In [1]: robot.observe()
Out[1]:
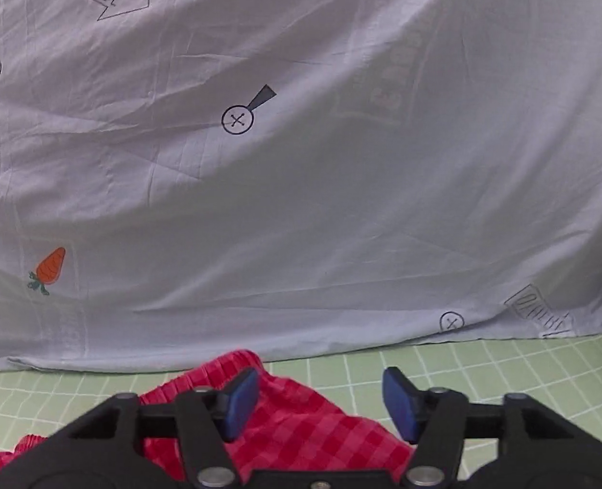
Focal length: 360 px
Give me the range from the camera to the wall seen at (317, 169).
Maybe 12.3 in.

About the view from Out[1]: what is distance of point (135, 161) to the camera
It's about 11.7 in away.

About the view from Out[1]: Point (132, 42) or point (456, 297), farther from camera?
point (456, 297)

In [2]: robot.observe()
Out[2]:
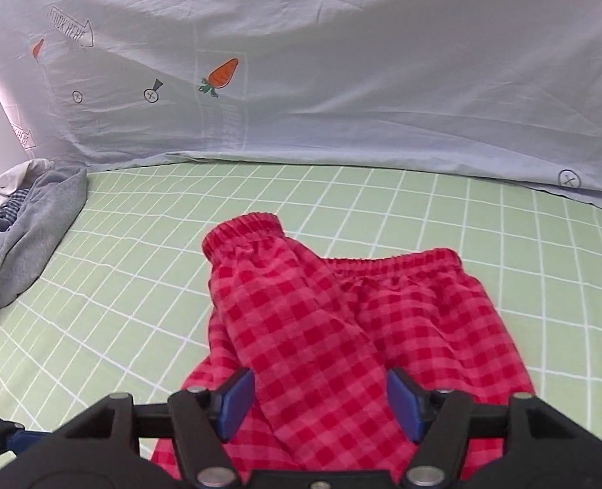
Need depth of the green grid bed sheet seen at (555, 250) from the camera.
About 10.5 in.

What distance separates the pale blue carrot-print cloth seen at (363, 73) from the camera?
14.9 in.

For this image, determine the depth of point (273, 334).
Point (273, 334) sits about 6.5 in away.

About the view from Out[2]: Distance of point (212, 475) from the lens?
It's roughly 2.0 in from the lens.

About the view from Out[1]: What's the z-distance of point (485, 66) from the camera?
Estimated at 10.3 in.

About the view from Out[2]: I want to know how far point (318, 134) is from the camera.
Somewhere near 17.8 in.

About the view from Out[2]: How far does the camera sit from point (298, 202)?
15.3 in from the camera.

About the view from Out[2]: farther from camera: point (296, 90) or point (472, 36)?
Point (296, 90) sits farther back.

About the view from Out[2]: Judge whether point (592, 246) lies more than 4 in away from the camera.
Yes.

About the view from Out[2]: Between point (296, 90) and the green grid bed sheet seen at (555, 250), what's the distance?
It's about 13.7 in.

